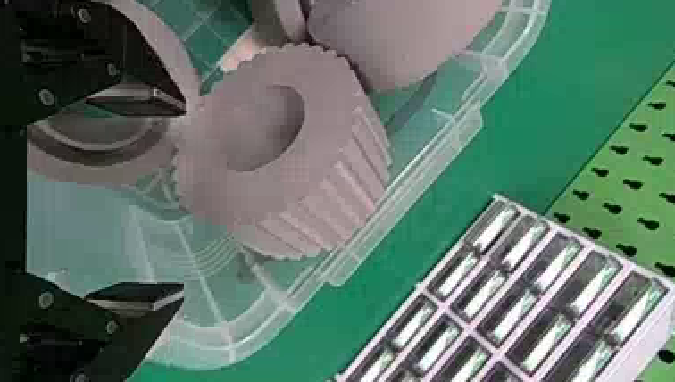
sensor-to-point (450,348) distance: 438 millimetres
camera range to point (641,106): 630 millimetres
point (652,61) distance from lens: 600 millimetres
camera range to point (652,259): 504 millimetres
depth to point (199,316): 200 millimetres
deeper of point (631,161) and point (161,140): point (631,161)
